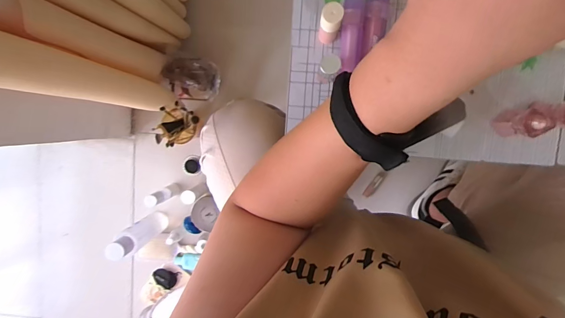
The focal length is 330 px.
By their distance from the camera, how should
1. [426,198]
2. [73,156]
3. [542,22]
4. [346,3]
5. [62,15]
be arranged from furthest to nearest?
1. [73,156]
2. [426,198]
3. [62,15]
4. [346,3]
5. [542,22]

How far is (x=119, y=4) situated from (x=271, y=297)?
59.4cm

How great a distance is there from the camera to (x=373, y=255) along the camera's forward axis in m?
0.28

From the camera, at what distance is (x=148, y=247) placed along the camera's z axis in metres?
0.95

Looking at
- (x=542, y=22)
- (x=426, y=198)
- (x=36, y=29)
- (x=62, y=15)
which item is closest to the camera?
(x=542, y=22)

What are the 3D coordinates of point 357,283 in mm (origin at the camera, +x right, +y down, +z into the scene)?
(57, 96, 256)

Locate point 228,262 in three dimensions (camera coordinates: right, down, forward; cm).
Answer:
(-4.9, 9.4, 30.5)

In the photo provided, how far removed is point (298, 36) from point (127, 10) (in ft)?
1.43

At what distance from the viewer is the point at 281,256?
32.1cm

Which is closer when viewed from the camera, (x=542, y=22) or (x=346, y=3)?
(x=542, y=22)

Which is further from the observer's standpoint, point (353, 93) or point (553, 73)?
point (553, 73)

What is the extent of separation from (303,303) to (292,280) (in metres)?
0.03

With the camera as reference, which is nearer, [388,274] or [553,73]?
[388,274]

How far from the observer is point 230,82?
908mm

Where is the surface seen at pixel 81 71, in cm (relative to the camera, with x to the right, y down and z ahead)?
(-34.3, -14.9, 57.0)

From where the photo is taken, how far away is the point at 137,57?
709 mm

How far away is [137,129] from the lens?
3.020ft

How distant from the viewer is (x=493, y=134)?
36.9 centimetres

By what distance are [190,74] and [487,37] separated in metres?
0.74

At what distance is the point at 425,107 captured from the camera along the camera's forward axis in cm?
21.3

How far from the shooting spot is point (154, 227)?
0.88 metres

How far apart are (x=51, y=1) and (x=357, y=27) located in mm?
416

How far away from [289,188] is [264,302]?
0.328ft
